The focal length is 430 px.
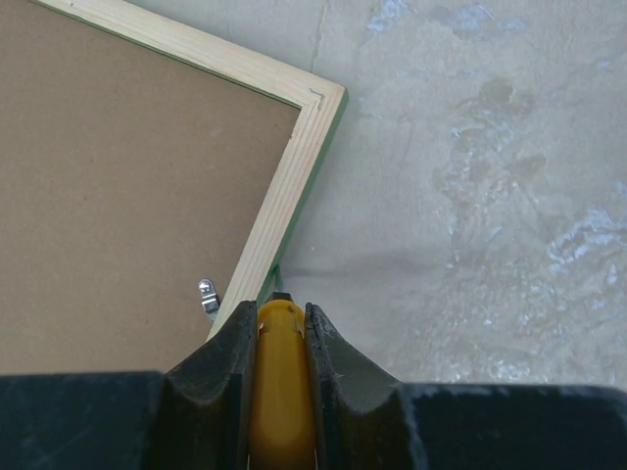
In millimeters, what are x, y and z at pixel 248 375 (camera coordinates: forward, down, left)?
(91, 30, 14)

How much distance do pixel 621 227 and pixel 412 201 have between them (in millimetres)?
91

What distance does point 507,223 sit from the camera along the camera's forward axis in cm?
20.1

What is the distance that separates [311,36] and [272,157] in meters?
0.061

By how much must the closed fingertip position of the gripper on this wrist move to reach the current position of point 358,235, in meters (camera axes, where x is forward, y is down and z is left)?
(0.062, -0.028, -0.032)

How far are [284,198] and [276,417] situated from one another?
130mm

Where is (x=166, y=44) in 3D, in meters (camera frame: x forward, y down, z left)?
(0.201, -0.092, 0.071)

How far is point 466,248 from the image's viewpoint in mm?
204

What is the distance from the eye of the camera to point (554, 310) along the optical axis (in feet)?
0.659

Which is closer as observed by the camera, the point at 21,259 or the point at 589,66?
the point at 589,66

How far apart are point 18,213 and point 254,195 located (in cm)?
13.3

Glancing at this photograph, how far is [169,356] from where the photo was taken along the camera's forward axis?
21.6cm

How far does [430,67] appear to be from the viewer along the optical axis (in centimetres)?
20.1

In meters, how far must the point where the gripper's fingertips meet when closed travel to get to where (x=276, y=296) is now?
0.007

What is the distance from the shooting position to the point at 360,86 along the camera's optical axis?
0.205m

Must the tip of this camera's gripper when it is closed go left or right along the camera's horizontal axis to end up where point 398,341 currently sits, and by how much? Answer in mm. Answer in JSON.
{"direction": "right", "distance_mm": 52}

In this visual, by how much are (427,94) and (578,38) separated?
0.067m

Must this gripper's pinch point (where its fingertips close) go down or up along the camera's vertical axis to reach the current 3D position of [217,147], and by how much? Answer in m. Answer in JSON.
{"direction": "up", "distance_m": 0.071}

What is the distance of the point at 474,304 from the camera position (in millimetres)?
205

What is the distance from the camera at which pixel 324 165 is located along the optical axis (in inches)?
8.24

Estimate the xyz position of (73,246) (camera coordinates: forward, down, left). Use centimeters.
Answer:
(21.8, 0.6, 12.8)

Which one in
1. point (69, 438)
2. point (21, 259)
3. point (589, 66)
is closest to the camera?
point (69, 438)

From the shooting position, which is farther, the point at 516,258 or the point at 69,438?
the point at 516,258

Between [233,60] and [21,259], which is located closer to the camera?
[233,60]

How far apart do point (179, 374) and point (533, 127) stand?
18.6 centimetres

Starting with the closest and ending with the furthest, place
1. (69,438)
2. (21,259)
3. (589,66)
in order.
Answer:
(69,438) < (589,66) < (21,259)

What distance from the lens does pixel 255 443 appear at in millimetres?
85
